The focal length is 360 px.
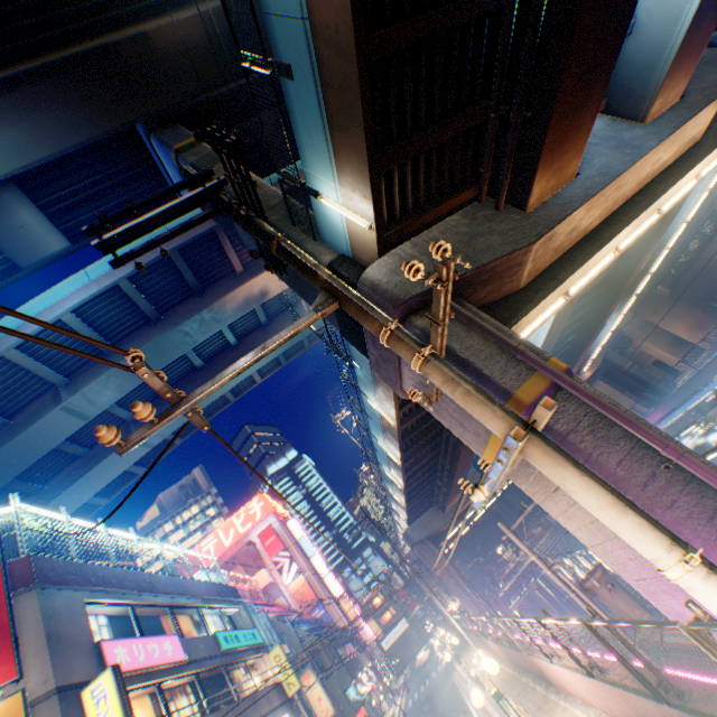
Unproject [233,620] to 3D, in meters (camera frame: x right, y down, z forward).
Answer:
(-7.71, 16.16, 22.14)

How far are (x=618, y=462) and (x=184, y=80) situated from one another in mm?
21171

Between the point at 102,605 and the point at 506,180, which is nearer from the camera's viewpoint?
the point at 506,180

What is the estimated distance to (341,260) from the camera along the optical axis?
9586 mm

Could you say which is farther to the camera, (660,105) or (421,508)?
(421,508)

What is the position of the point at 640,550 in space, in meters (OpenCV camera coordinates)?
(1.58, 1.08, 2.01)

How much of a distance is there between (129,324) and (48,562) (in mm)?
13341

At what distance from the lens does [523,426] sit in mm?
2412

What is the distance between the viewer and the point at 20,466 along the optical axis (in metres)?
20.4

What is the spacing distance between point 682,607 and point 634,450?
9.75 feet

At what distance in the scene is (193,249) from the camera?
21.4 meters

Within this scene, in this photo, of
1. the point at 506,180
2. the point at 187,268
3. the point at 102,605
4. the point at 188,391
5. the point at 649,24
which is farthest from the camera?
the point at 188,391

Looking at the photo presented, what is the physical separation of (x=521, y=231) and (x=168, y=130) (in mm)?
16713

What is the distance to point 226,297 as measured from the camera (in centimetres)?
2266

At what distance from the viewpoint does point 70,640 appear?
34.6 ft

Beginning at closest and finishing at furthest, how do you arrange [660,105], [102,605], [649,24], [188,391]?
[649,24] → [660,105] → [102,605] → [188,391]

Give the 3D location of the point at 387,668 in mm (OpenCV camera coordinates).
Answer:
(4228, 45849, 53062)

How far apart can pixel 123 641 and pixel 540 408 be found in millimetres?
16260

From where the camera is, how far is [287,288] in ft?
83.6

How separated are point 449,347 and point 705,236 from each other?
4750 cm

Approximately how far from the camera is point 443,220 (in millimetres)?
9438

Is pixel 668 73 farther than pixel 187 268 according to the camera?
No

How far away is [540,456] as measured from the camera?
230cm
